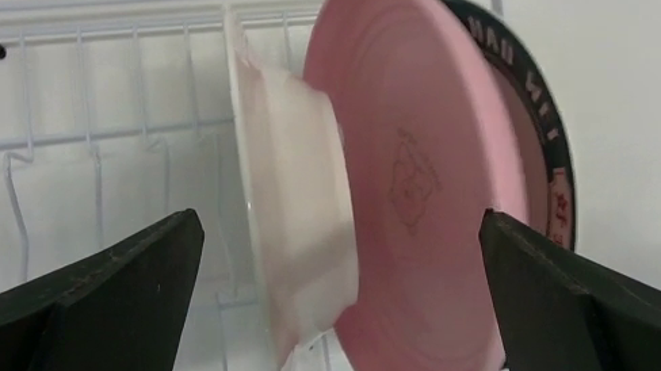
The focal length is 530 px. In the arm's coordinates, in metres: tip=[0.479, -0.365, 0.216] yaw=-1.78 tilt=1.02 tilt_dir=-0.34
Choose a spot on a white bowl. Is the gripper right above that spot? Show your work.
White bowl: at (279, 197)
Where the gripper would land: (320, 223)
Gap right in the picture ≈ -0.014 m
Gap up in the picture ≈ 0.008 m
Picture right, in the arm's axes = (cos(yaw), sin(yaw)) = (cos(-1.78), sin(-1.78)) = (-0.208, -0.978)
Picture up, in the arm's axes = (-sin(yaw), cos(yaw)) = (0.978, -0.208)
Move = gap right · picture right + gap up · picture up = -0.014 · (-0.208, -0.978) + 0.008 · (0.978, -0.208) = (0.011, 0.012) m
Target = tip + move = (0.479, -0.365) + (0.011, 0.012) = (0.490, -0.353) m
Length of the move = √(0.011² + 0.012²) = 0.016 m
Lined up (within 0.02 m)? 0.016 < 0.02, so yes
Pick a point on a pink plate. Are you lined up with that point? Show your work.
Pink plate: at (419, 197)
Where the gripper would land: (320, 223)
Gap right in the picture ≈ 0.052 m
Gap up in the picture ≈ 0.012 m
Picture right, in the arm's axes = (cos(yaw), sin(yaw)) = (cos(-1.78), sin(-1.78)) = (-0.208, -0.978)
Picture up, in the arm's axes = (-sin(yaw), cos(yaw)) = (0.978, -0.208)
Move = gap right · picture right + gap up · picture up = 0.052 · (-0.208, -0.978) + 0.012 · (0.978, -0.208) = (0.001, -0.053) m
Target = tip + move = (0.479, -0.365) + (0.001, -0.053) = (0.480, -0.418) m
Length of the move = √(0.001² + (-0.053)²) = 0.053 m
Lined up (within 0.02 m)? 0.053 ≥ 0.02, so no
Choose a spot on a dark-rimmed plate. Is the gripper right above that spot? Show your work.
Dark-rimmed plate: at (545, 136)
Where the gripper would land: (320, 223)
Gap right in the picture ≈ 0.084 m
Gap up in the picture ≈ 0.032 m
Picture right, in the arm's axes = (cos(yaw), sin(yaw)) = (cos(-1.78), sin(-1.78)) = (-0.208, -0.978)
Picture up, in the arm's axes = (-sin(yaw), cos(yaw)) = (0.978, -0.208)
Move = gap right · picture right + gap up · picture up = 0.084 · (-0.208, -0.978) + 0.032 · (0.978, -0.208) = (0.014, -0.089) m
Target = tip + move = (0.479, -0.365) + (0.014, -0.089) = (0.493, -0.454) m
Length of the move = √(0.014² + (-0.089)²) = 0.090 m
Lined up (within 0.02 m)? 0.090 ≥ 0.02, so no
